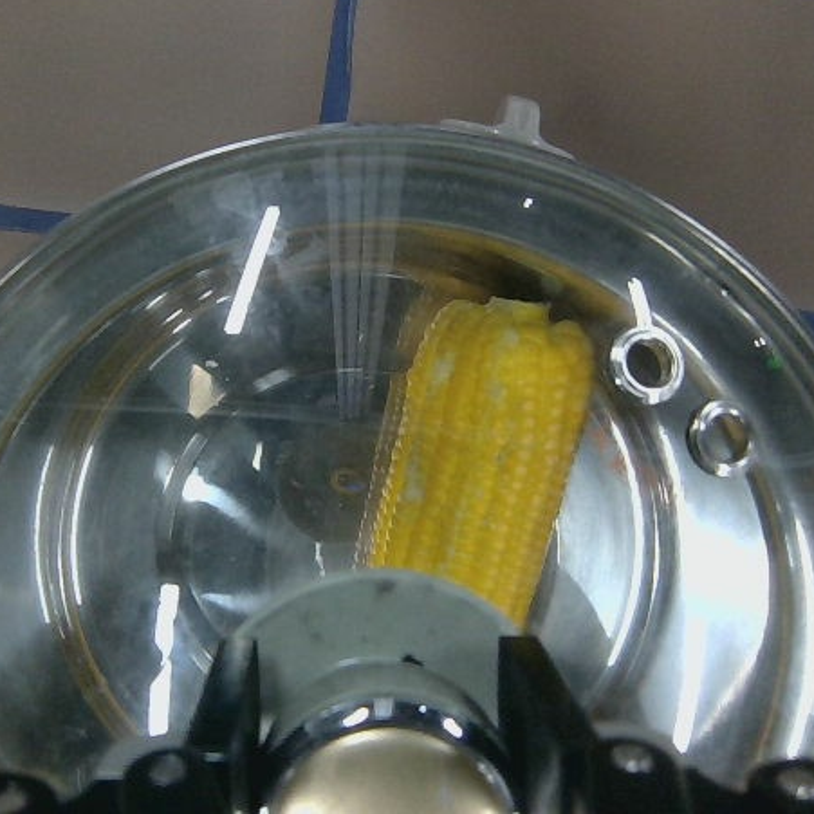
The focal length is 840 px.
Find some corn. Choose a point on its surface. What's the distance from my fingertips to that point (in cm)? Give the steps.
Where the fingertips would meet: pixel (376, 685), depth ~ 16.0 cm
Corn: pixel (488, 416), depth ~ 22.4 cm
Ahead = object depth - fingertip depth = 22.4 - 16.0 = 6.4 cm
Right of the fingertips ~ 3.5 cm
Down from the fingertips ~ -4.9 cm
Distance = sqrt(ahead**2 + right**2 + down**2) = sqrt(6.4**2 + 3.5**2 + (-4.9)**2) = 8.8 cm
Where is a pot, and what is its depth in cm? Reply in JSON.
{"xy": [127, 453], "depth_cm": 25.6}
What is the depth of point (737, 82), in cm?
30.2
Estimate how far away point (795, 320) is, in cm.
19.1
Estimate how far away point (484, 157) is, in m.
0.192
